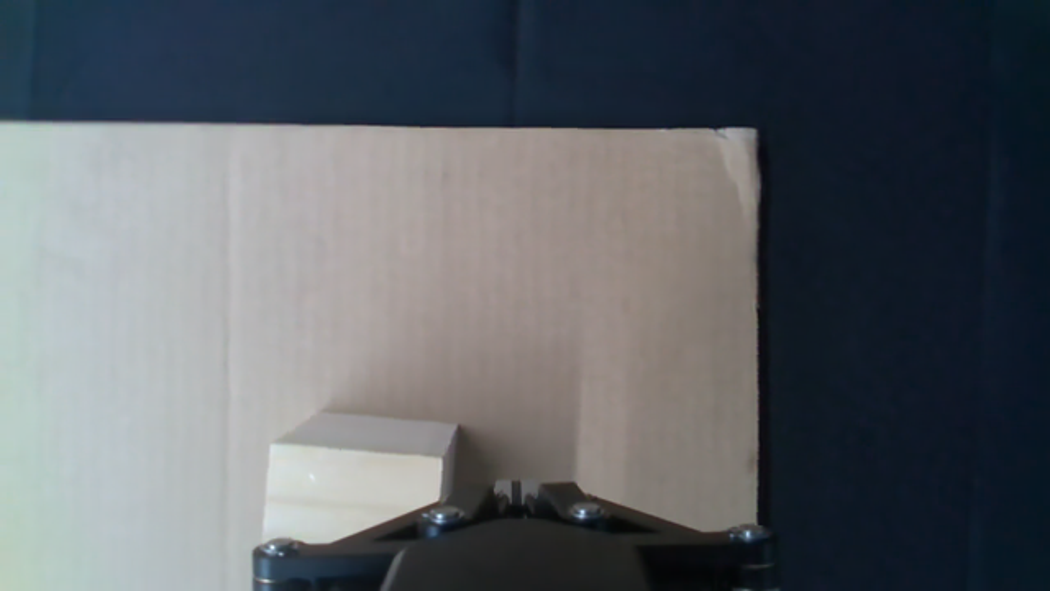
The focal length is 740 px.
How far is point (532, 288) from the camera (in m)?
0.32
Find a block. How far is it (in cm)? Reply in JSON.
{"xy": [361, 476], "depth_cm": 25.7}
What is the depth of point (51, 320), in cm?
31.7
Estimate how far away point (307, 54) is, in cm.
32.2
